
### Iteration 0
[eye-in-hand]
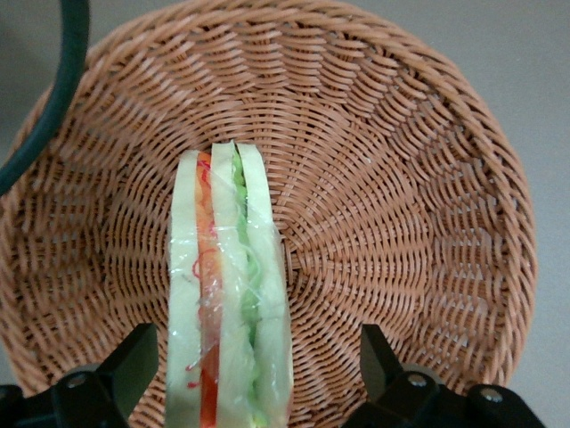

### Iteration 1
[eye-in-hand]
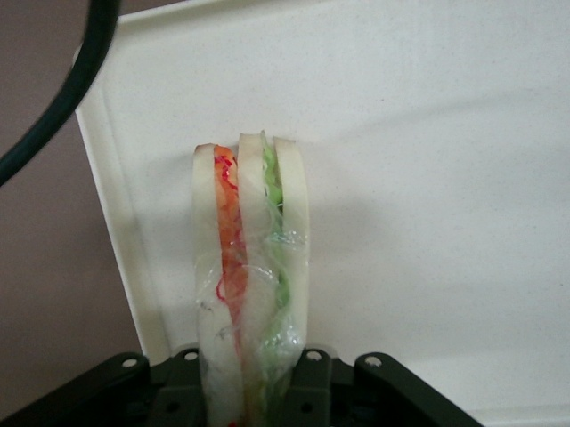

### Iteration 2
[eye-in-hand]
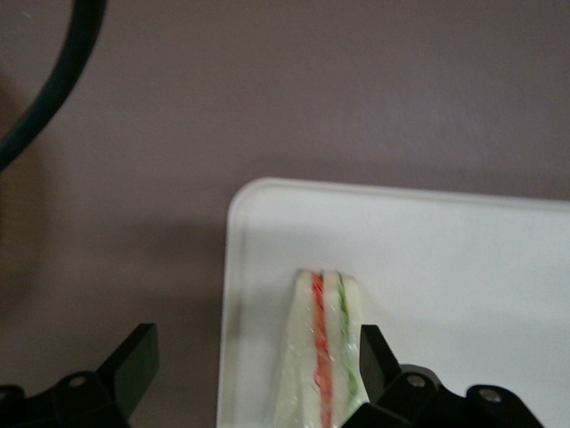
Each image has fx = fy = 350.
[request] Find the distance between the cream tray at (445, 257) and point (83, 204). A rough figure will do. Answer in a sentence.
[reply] It's about 0.31 m.
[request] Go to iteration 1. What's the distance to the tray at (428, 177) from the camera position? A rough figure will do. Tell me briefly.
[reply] Roughly 0.18 m from the viewpoint.
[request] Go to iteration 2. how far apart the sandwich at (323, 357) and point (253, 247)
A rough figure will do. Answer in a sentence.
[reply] The distance is about 0.10 m.
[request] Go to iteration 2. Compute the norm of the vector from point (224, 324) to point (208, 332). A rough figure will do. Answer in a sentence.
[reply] They're about 0.02 m apart.
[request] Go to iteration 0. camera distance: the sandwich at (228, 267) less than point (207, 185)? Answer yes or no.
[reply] Yes.
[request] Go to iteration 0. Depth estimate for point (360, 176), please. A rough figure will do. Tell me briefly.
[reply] About 0.22 m from the camera.
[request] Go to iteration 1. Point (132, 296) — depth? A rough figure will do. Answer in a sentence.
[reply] The camera is 0.21 m from point (132, 296).
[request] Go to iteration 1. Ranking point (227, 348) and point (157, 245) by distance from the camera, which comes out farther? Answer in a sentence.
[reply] I'd go with point (157, 245).
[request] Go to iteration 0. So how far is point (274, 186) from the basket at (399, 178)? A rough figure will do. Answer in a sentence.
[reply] It's about 0.08 m.
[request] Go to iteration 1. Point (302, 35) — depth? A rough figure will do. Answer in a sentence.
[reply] Its depth is about 0.17 m.
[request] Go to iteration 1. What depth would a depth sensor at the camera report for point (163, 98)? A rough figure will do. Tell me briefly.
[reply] Roughly 0.18 m from the viewpoint.
